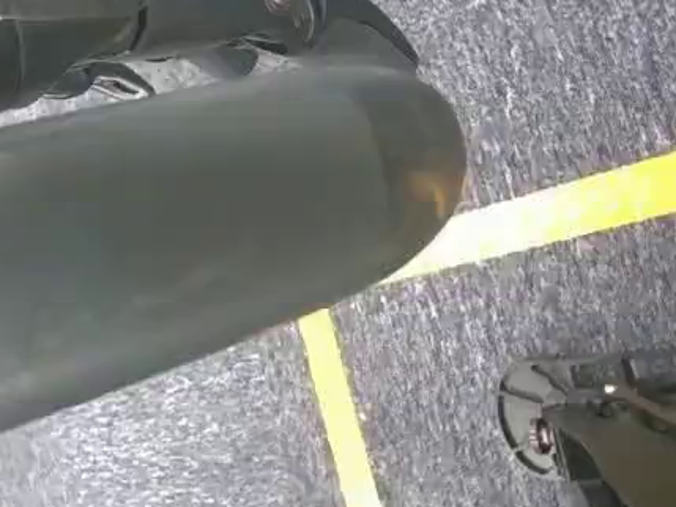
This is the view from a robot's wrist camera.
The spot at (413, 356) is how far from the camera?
About 69.0 cm from the camera.

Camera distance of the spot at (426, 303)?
68.4 cm from the camera.

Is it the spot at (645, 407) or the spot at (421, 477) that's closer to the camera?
The spot at (645, 407).

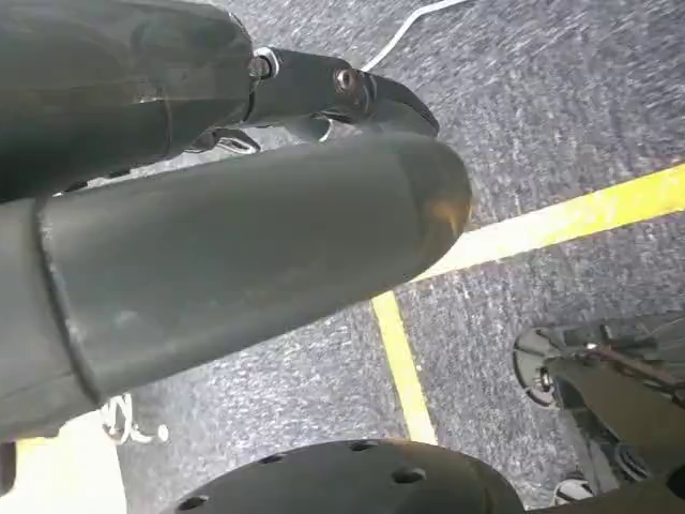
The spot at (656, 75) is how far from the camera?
About 52.3 cm from the camera.

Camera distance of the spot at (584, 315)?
56.2 cm from the camera.

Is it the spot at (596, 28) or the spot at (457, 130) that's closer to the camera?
The spot at (596, 28).

